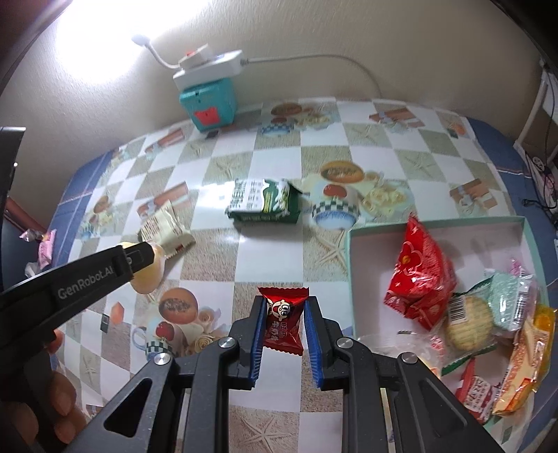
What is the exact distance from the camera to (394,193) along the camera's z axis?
221mm

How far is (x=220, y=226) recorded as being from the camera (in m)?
0.235

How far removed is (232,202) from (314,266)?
0.105 meters

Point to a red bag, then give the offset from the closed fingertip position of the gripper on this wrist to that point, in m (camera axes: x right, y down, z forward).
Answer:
(419,275), offset (0.111, -0.012, 0.021)

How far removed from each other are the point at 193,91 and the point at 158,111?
0.156m

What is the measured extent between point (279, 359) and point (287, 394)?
0.034 m

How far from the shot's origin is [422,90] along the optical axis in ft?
0.886

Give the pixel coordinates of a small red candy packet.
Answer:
(283, 320)

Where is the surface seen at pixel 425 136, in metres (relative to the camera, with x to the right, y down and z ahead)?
(0.231, -0.176, 0.257)

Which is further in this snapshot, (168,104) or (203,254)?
(168,104)

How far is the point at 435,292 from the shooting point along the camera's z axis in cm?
13.3

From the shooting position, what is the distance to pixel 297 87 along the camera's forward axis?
312mm

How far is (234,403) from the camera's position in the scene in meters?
0.155

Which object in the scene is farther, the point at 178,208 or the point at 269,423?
the point at 178,208

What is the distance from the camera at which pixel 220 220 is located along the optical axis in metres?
0.238

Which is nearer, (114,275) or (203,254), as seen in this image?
(114,275)

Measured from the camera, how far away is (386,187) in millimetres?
226

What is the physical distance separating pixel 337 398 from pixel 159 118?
1.818ft

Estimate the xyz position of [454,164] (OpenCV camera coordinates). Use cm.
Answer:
(25.8, -12.1, 22.7)

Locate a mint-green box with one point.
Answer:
[349,258]
